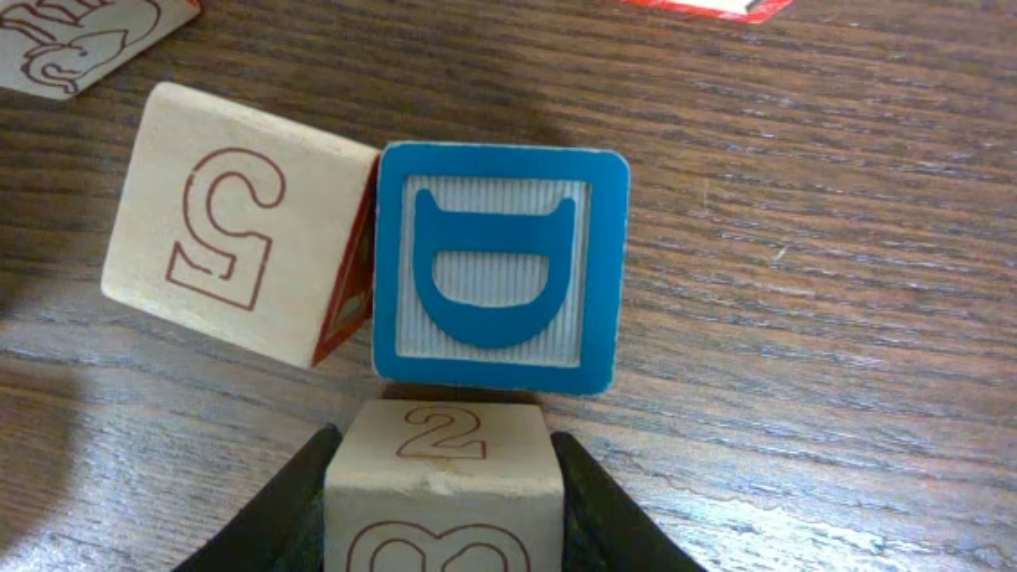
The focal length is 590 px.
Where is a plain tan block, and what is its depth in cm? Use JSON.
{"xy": [443, 475], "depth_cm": 7.4}
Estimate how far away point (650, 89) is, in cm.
9.7
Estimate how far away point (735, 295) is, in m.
0.098
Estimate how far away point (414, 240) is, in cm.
7.0
